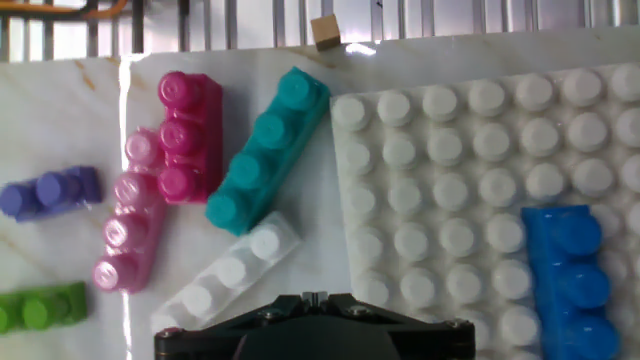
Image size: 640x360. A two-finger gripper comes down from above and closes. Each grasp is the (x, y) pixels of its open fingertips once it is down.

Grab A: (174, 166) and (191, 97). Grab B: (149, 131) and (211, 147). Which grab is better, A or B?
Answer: B

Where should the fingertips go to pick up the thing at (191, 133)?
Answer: [[139, 133], [221, 141]]

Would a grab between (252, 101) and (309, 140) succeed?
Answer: Yes

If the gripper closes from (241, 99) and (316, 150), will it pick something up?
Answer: Yes

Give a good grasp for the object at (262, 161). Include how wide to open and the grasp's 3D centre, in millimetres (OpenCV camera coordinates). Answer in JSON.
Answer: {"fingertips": [[245, 112], [304, 148]], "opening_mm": 50, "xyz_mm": [-34, -32, 318]}

